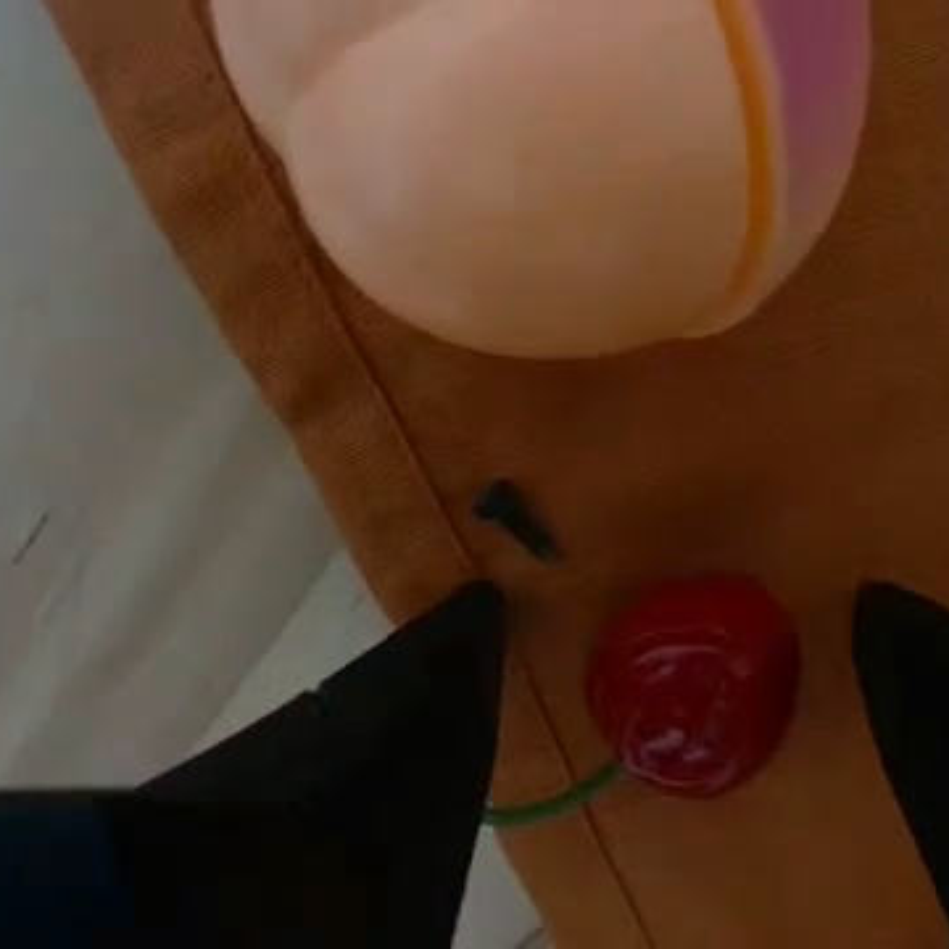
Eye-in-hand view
If a spotlight sweeping sideways lit the peach-coloured fruit at <544, 159> first and then the small red cherry at <694, 684>, which way was it moving, right or left? Answer: right
If the camera photo were rotated 180 degrees, which side of the small red cherry at <694, 684> would the peach-coloured fruit at <544, 159> appear on: left or right? Answer: right
Suppose someone insists the peach-coloured fruit at <544, 159> is not farther from the camera than the small red cherry at <694, 684>. Are they wrong or right? Answer: right
